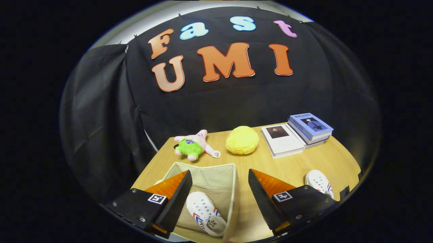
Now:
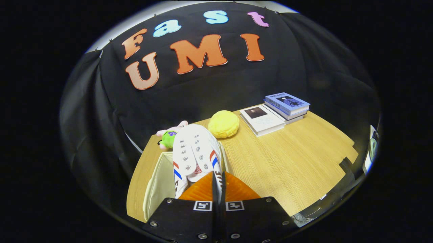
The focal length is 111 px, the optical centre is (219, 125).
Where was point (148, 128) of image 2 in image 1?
[167, 129]
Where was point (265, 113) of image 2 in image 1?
[286, 134]
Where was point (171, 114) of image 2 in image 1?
[192, 120]
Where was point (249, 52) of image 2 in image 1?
[278, 65]
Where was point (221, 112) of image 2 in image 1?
[242, 128]
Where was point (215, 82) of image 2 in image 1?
[241, 94]
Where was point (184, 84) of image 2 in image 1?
[209, 92]
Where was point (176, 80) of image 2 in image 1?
[201, 87]
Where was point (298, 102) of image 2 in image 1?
[322, 126]
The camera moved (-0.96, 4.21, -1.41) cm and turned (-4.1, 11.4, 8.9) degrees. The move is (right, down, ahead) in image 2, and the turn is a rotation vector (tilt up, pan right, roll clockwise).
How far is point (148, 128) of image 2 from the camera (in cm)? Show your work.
Match in image 1: (167, 129)
Lens distortion: too large to triangulate
Depth by eye ~ 85.9 cm
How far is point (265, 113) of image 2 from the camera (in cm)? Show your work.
Match in image 1: (286, 134)
Lens distortion: too large to triangulate
Depth by eye ~ 60.6 cm
